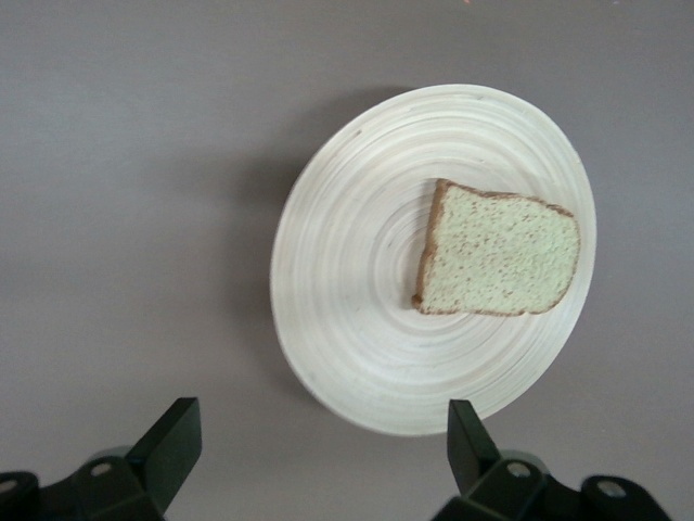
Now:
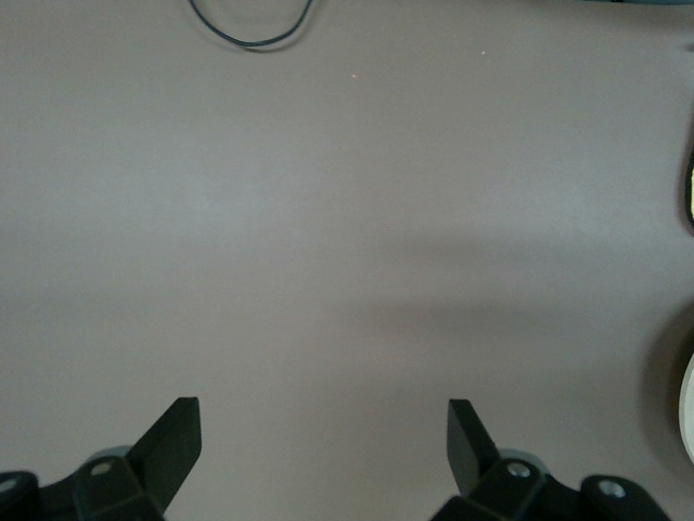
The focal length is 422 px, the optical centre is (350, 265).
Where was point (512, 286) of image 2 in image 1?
[588, 292]
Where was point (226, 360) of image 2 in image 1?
[252, 393]
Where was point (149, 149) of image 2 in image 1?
[144, 59]
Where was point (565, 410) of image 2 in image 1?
[607, 418]
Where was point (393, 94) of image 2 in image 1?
[510, 39]
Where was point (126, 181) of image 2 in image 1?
[98, 111]
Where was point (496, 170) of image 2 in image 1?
[598, 158]
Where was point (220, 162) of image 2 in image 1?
[267, 100]
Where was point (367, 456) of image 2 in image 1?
[415, 489]
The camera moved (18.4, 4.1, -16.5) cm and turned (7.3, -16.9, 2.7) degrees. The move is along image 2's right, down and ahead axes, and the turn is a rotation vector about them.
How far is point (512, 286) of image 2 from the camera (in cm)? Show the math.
In image 1: (588, 292)
Lens distortion: small
Without the rotation = (588, 292) rotated by (-7.3, 16.9, -2.7) degrees = (802, 344)
Parallax in x = 802 - 512 = 290 px
Pixels from centre = 802 - 350 = 452 px
Depth = (focal length · move right - pixels from centre · move ahead) / parallax = (422 · 18.4 - 452 · (-16.5)) / 290 = (7764.8 - (-7458)) / 290 = 15222.8 / 290 = 52.5 cm
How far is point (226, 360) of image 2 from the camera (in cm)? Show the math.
In image 1: (252, 393)
Lens distortion: small
Without the rotation = (252, 393) rotated by (-7.3, 16.9, -2.7) degrees = (384, 453)
Parallax in x = 384 - 226 = 158 px
Pixels from centre = 384 - 350 = 34 px
Depth = (focal length · move right - pixels from centre · move ahead) / parallax = (422 · 18.4 - 34 · (-16.5)) / 158 = (7764.8 - (-561)) / 158 = 8325.8 / 158 = 52.7 cm
